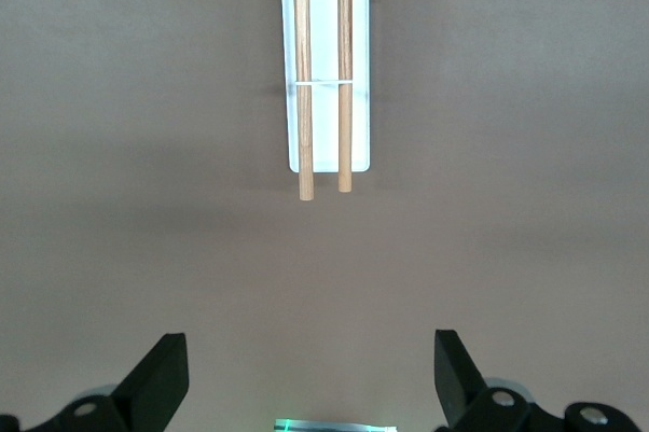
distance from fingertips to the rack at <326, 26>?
Straight-line range from the fingertips to the rack at <326, 26>: 408 mm.
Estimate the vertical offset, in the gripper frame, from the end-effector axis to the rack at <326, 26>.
In the gripper's frame, the vertical correction needed to align with the rack at <326, 26> is 215 mm up.
